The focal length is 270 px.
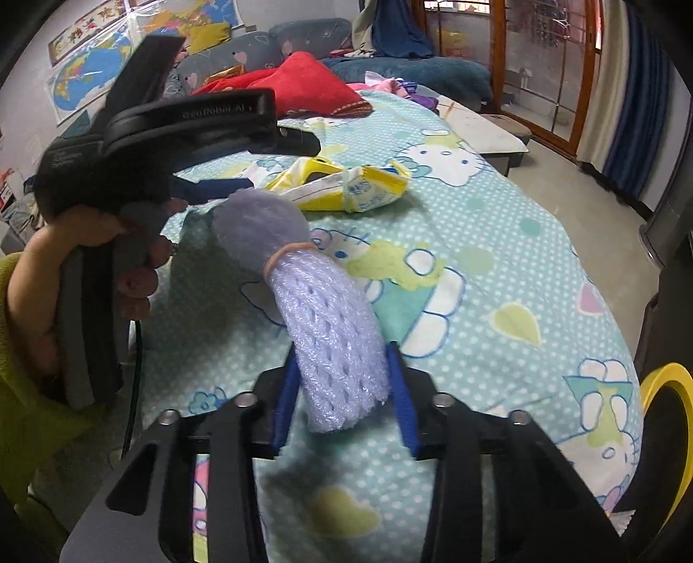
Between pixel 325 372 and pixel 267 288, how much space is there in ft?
0.251

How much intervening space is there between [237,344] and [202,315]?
3.7 centimetres

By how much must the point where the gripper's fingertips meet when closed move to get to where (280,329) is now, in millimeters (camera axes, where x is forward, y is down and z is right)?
(11, -12, -36)

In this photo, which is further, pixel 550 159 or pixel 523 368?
pixel 550 159

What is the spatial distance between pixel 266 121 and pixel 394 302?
0.112 m

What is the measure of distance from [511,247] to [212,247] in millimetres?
218

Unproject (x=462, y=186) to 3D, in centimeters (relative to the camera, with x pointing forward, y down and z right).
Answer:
(19.7, -8.3, 9.9)

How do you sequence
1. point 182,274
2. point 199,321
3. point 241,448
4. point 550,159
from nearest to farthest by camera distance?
point 241,448 → point 199,321 → point 182,274 → point 550,159

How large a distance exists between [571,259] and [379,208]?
152 millimetres

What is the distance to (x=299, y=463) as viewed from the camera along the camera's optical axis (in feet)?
0.321

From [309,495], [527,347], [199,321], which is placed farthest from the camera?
[199,321]

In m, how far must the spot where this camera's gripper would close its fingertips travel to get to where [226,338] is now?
0.070

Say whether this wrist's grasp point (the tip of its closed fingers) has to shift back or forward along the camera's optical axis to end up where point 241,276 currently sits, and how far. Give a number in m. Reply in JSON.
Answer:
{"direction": "forward", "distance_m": 0.037}

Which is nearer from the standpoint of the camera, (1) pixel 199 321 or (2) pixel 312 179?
(1) pixel 199 321

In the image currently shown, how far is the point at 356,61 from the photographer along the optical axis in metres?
1.417

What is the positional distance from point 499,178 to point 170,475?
0.284 metres

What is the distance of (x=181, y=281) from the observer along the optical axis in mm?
173

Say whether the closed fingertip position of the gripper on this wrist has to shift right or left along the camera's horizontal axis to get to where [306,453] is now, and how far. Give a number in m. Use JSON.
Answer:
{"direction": "left", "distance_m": 0.018}

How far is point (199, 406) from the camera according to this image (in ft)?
0.388

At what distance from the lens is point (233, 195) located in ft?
0.475

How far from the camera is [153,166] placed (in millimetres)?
79

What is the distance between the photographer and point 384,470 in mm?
92

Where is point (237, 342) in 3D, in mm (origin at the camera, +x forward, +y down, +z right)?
(139, 33, -60)

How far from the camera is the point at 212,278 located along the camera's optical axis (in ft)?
0.557

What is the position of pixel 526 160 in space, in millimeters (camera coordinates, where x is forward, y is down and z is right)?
(1221, -766, 1120)

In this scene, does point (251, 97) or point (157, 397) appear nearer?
point (251, 97)

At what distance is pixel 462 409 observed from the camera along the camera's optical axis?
0.237 ft
